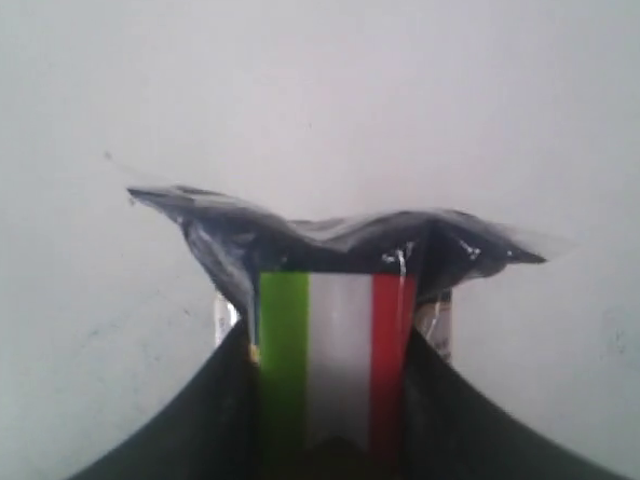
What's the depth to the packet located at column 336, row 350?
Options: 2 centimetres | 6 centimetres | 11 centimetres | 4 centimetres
11 centimetres
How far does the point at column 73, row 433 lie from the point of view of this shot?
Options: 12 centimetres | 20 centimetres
20 centimetres
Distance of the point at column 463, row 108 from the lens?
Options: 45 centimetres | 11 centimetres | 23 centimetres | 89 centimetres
23 centimetres
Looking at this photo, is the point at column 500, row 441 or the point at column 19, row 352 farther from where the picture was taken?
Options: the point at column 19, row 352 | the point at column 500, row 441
the point at column 19, row 352
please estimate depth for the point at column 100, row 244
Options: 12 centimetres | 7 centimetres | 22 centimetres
22 centimetres
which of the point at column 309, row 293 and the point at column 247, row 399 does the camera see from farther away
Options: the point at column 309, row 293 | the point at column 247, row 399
the point at column 309, row 293
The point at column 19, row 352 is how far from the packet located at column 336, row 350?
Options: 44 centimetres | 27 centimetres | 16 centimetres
16 centimetres
